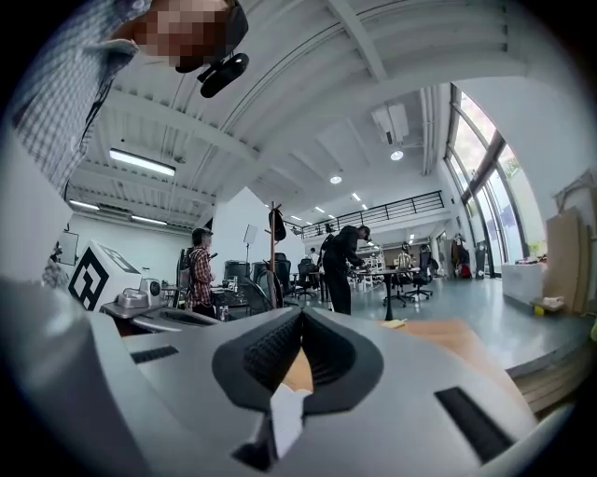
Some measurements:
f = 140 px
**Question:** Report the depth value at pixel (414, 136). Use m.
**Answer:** Close to 3.304 metres.

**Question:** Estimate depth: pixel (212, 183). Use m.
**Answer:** About 2.627 metres.

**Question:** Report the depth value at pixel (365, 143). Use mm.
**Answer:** Pixel (365, 143) sits about 3950 millimetres away.

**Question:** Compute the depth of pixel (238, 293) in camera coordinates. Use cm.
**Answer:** Pixel (238, 293) sits about 153.2 centimetres away.

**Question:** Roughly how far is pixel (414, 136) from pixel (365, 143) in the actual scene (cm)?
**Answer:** Around 176.8 centimetres, point to point.

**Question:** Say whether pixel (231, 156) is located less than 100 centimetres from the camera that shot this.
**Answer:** No.

